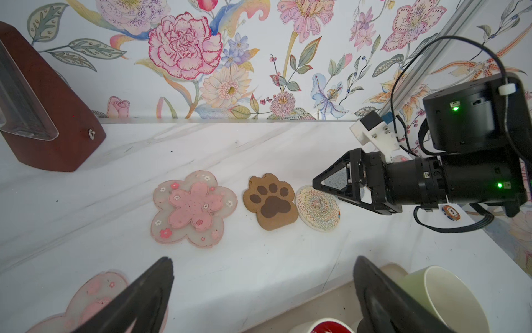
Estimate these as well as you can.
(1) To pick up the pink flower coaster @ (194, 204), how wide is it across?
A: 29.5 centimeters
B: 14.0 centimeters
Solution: B
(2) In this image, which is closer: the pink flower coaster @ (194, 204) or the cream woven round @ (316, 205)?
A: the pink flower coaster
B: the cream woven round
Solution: A
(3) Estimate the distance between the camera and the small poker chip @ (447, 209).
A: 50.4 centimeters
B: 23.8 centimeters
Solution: A
